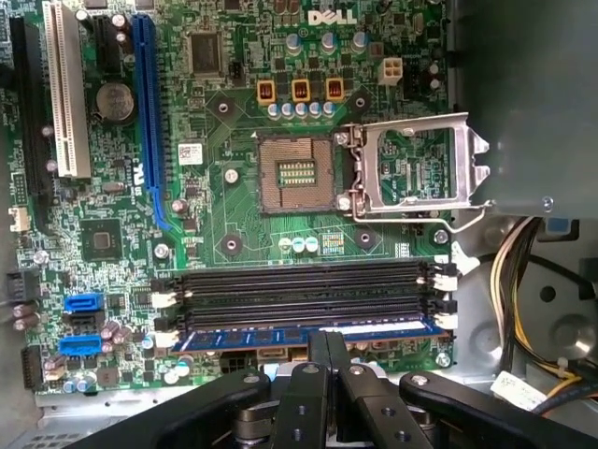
Query: Say the depth of pixel (204, 133). No need to be exact. Say it as you would aloud.
Result: Twenty centimetres
Query: Camera-to-pixel (394, 300) range? No need to be exact. Say it as you would aloud.
Result: Twenty-one centimetres
Query: Could you work out the distance between pixel (394, 300) and the open CPU socket at (297, 172)? No need to be exact. Say it as you would aloud.
Result: Nine centimetres
Query: Distance of the white latches at (448, 321) from the lens? No need to be exact. Say it as you would aloud.
Result: Twenty centimetres
Query: Find the distance between the open CPU socket at (297, 172) and the camera. No need to be exact. Say it as you would aloud.
Result: Twenty-one centimetres
